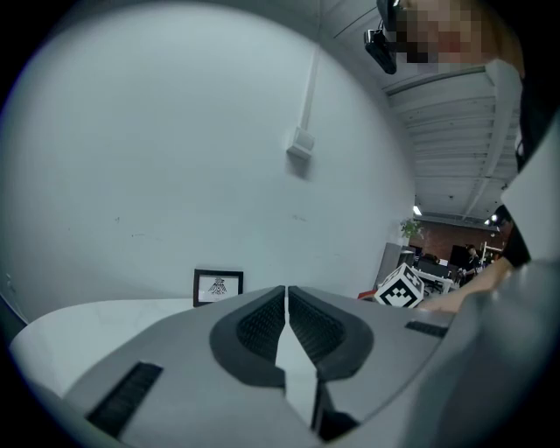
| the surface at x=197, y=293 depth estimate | 328 millimetres |
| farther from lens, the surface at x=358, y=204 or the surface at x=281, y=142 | the surface at x=358, y=204 |
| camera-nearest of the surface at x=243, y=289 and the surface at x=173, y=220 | the surface at x=173, y=220 |
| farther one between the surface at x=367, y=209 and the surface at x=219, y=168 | the surface at x=367, y=209 |
